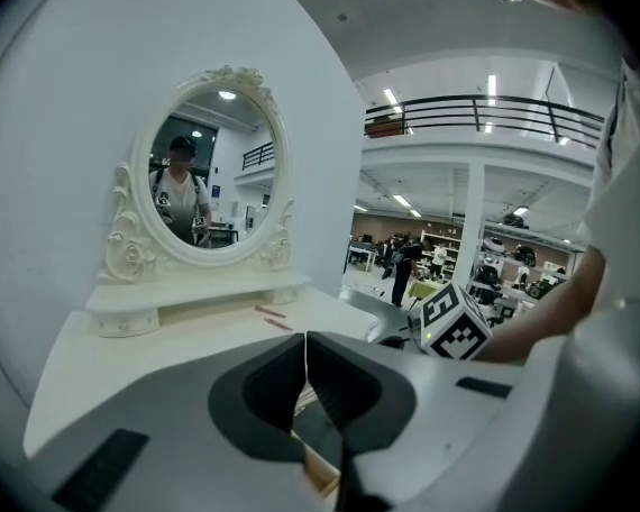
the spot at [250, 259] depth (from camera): 0.62 metres
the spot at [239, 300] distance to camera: 0.59 metres
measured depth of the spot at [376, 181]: 4.25 metres
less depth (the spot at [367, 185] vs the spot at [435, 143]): The spot at [435, 143]
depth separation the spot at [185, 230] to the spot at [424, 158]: 1.89 metres
